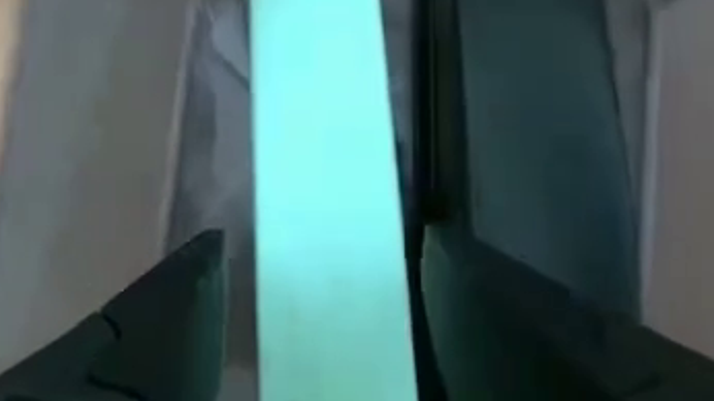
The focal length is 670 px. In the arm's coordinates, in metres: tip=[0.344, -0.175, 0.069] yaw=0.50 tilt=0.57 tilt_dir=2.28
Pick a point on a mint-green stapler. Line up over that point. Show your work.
Mint-green stapler: pixel (314, 218)
Spot straight below the gripper: (325, 253)
Gap right in the image ≈ -0.002 m
Gap up in the image ≈ 0.007 m
Image right, in the arm's axes = (cos(yaw), sin(yaw)) = (cos(0.50), sin(0.50)) = (0.878, 0.479)
Image up, in the arm's axes = (-sin(yaw), cos(yaw)) = (-0.479, 0.878)
Move = gap right × image right + gap up × image up = -0.002 × (0.878, 0.479) + 0.007 × (-0.479, 0.878) = (-0.005, 0.005) m
Goal = tip + move = (0.344, -0.175) + (-0.005, 0.005) = (0.339, -0.170) m
Distance to move = √((-0.005)² + 0.005²) = 0.007 m
Already lined up (within 0.02 m)? 0.007 < 0.02, so yes
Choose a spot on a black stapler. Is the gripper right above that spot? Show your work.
Black stapler: pixel (535, 114)
Spot straight below the gripper: (325, 253)
Gap right in the image ≈ 0.039 m
Gap up in the image ≈ 0.025 m
Image right, in the arm's axes = (cos(yaw), sin(yaw)) = (cos(0.50), sin(0.50)) = (0.878, 0.479)
Image up, in the arm's axes = (-sin(yaw), cos(yaw)) = (-0.479, 0.878)
Move = gap right × image right + gap up × image up = 0.039 × (0.878, 0.479) + 0.025 × (-0.479, 0.878) = (0.022, 0.041) m
Goal = tip + move = (0.344, -0.175) + (0.022, 0.041) = (0.366, -0.134) m
Distance to move = √(0.022² + 0.041²) = 0.047 m
Lined up (within 0.02 m)? 0.047 ≥ 0.02, so no
